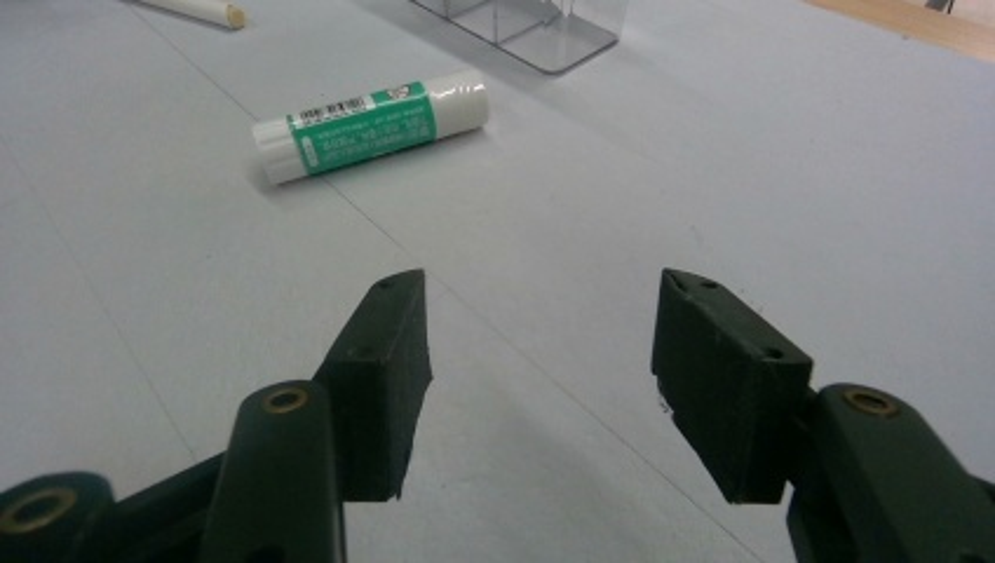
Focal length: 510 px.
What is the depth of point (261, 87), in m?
0.259
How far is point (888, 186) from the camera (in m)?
0.214
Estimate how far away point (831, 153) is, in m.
0.226
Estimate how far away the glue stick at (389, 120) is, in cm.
21.1
